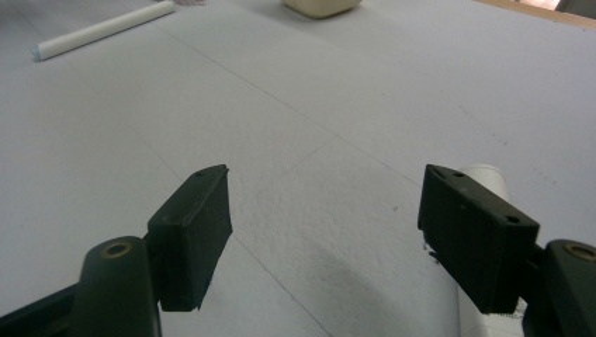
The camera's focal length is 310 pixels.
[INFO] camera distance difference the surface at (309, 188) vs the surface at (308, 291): 4 cm.
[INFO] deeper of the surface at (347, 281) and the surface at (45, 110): The surface at (45, 110).
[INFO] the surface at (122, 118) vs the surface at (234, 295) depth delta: 8 cm.
